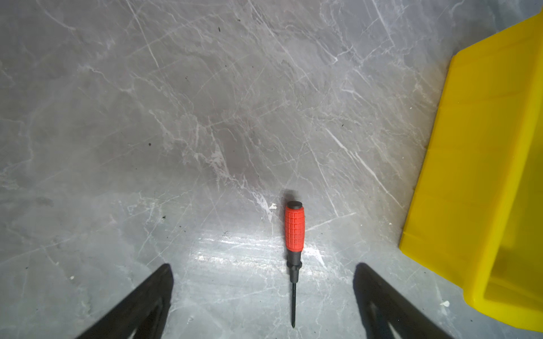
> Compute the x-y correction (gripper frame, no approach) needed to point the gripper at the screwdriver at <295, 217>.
right: 2.8 cm, then down: 3.0 cm
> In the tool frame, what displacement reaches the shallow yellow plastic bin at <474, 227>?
right: 16.7 cm, then down: 2.1 cm, then forward: 5.2 cm
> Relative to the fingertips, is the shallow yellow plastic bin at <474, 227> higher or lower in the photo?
higher
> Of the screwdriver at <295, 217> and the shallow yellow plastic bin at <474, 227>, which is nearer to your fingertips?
the screwdriver
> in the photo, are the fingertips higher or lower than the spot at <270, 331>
higher
